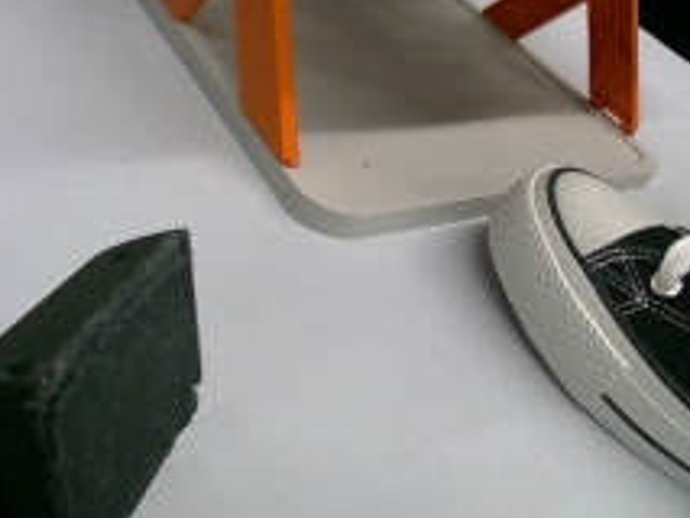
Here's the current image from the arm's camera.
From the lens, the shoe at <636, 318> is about 223 mm away.
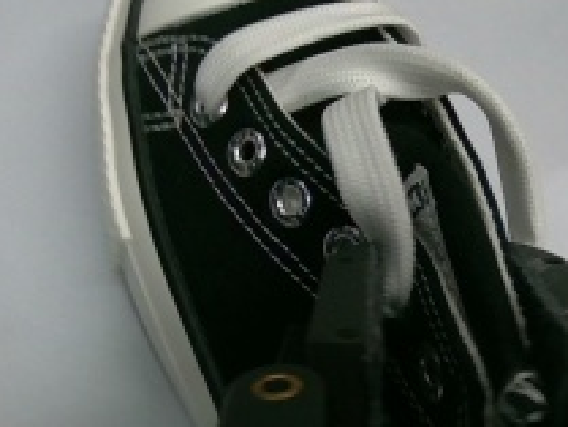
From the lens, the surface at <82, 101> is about 188 mm away.
